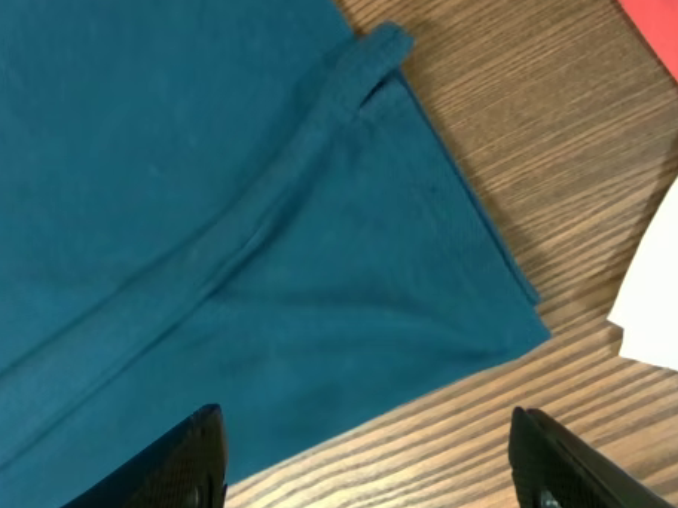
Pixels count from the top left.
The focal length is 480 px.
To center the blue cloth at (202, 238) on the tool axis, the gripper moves 99 mm left and 32 mm down.
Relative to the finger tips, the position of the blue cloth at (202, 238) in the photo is higher.
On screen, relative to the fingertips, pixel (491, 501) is lower.
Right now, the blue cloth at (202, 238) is 202 mm from the gripper tips.
